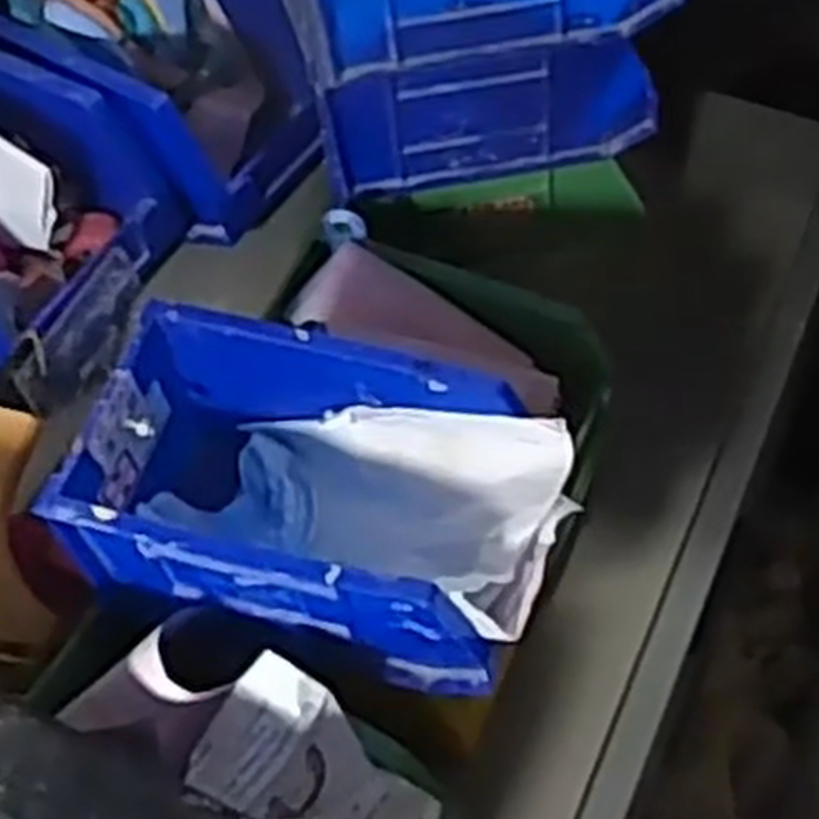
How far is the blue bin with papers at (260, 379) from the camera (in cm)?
51.3
